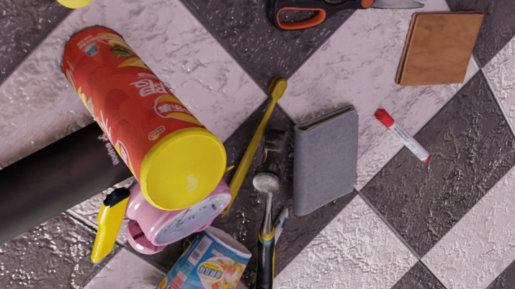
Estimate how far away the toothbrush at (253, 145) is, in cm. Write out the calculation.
Edge pixels: (281, 77), (223, 214)
Real size across the line of sight ≈ 18.0 cm
Size in the image = √((281 - 223)² + (214 - 77)²) = 149 px
Focal length ≈ 660 px
Distance = focal length × real size / size in the image = 660 × 18.0 / 149 = 79.7 cm
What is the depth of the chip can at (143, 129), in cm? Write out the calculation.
Edge pixels: (66, 42), (209, 194)
Real size across the line of sight ≈ 18.2 cm
Size in the image = √((209 - 66)² + (194 - 42)²) = 209 px
Distance = focal length × real size / size in the image = 660 × 18.2 / 209 = 57.5 cm
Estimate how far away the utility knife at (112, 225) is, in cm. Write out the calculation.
Edge pixels: (122, 187), (94, 263)
Real size across the line of sight ≈ 8.8 cm
Size in the image = √((122 - 94)² + (263 - 187)²) = 81 px
Distance = focal length × real size / size in the image = 660 × 8.8 / 81 = 71.7 cm
